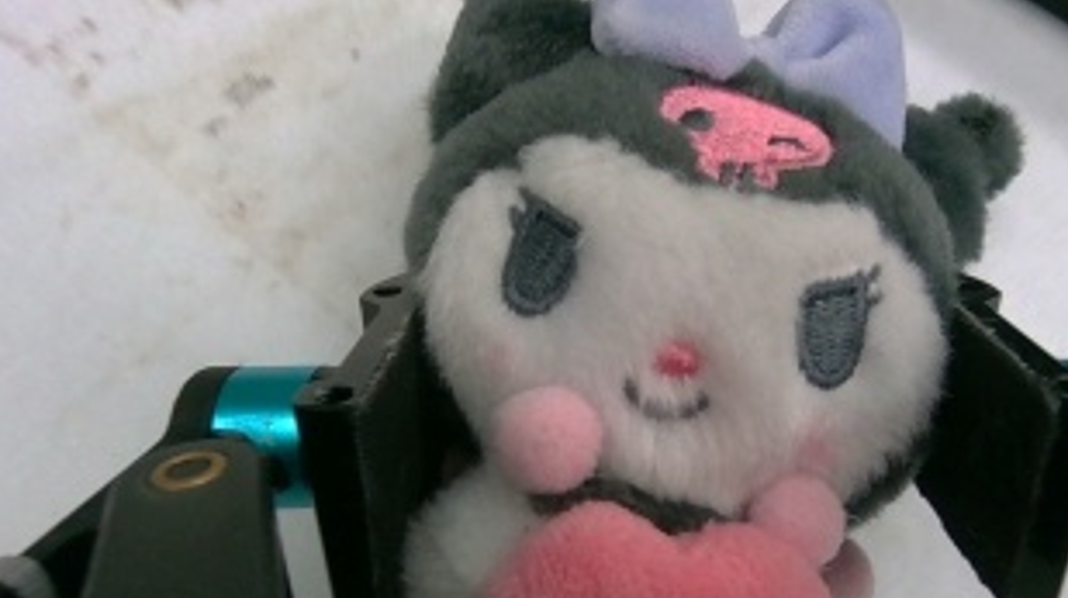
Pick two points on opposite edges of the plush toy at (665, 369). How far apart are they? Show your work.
Actual size ≈ 5.9 cm
Opposite edges: (429, 348), (938, 394)
Size in pixels = √((938 - 429)² + (394 - 348)²) = 511 px
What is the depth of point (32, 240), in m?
0.127
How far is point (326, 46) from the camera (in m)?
0.145
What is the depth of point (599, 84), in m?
0.085
